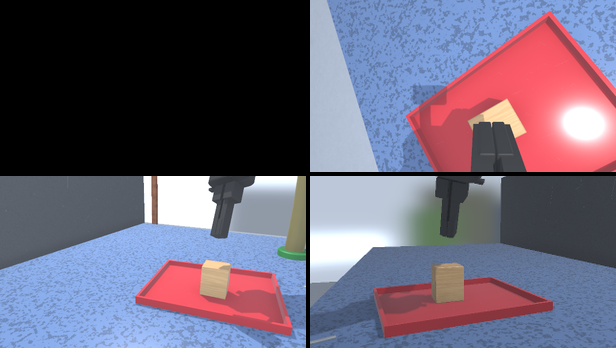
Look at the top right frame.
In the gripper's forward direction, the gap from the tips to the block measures six centimetres.
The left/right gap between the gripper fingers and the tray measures ten centimetres to the right.
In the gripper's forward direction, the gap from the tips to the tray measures ten centimetres.
